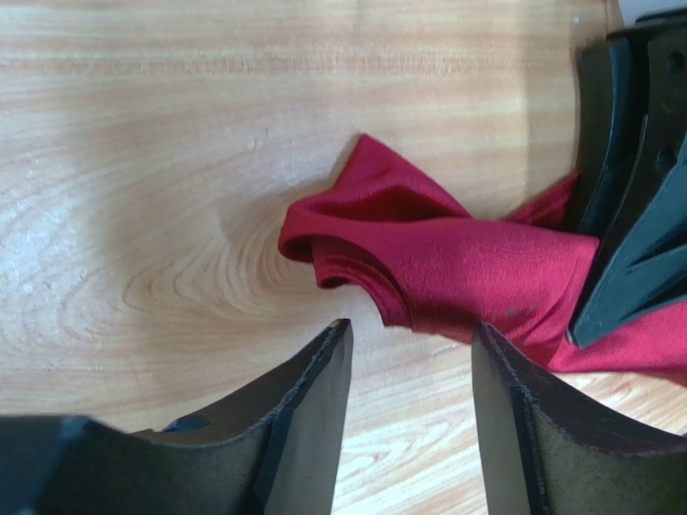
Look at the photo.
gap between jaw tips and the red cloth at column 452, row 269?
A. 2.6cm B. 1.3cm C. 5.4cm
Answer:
A. 2.6cm
